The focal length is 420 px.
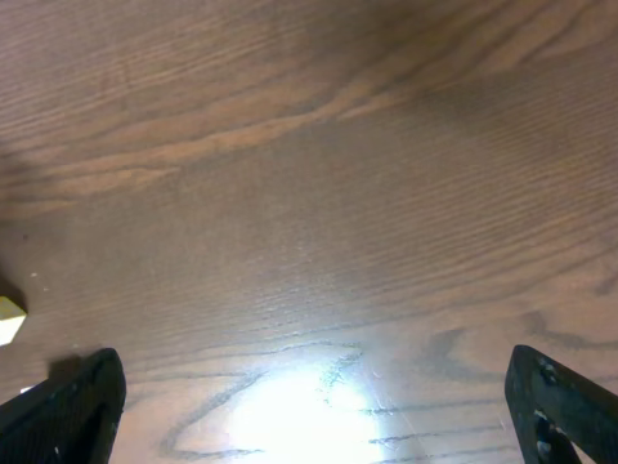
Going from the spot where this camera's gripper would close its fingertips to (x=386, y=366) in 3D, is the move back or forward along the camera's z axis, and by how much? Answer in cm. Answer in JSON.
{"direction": "forward", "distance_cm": 22.8}

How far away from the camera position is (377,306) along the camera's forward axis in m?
0.325

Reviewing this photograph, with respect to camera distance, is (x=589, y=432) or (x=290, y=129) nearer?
(x=589, y=432)

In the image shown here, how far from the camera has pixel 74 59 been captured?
0.374 metres

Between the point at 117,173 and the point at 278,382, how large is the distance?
22.5cm

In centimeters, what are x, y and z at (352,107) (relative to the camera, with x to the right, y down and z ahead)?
(3.4, -9.9, 33.2)

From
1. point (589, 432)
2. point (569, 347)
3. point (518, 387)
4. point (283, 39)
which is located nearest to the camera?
point (589, 432)

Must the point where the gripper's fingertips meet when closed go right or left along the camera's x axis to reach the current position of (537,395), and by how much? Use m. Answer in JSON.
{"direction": "right", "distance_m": 0.046}

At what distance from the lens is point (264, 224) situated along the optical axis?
34.1 centimetres

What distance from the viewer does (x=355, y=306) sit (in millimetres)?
328

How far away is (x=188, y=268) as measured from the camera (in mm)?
351

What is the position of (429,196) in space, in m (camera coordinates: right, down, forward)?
(0.092, -0.027, 0.321)

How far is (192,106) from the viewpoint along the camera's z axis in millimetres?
354

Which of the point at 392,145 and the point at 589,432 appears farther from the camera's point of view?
the point at 392,145

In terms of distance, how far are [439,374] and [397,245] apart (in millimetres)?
102

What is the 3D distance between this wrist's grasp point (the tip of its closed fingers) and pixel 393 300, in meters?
0.238

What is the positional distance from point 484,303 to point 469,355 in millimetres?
40

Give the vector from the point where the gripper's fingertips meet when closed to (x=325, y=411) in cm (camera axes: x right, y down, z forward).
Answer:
(1.3, 10.7, 23.5)

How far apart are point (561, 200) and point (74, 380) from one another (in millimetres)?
328

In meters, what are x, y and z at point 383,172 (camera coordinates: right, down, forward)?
(0.058, -0.047, 0.327)

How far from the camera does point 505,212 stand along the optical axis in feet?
1.024

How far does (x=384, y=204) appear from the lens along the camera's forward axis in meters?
0.326

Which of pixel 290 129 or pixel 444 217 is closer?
pixel 444 217

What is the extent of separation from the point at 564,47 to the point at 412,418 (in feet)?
0.988

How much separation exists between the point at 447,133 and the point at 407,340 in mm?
162

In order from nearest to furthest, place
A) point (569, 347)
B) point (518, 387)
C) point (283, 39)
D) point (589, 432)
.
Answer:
point (589, 432) → point (518, 387) → point (569, 347) → point (283, 39)

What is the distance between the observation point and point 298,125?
0.339 meters
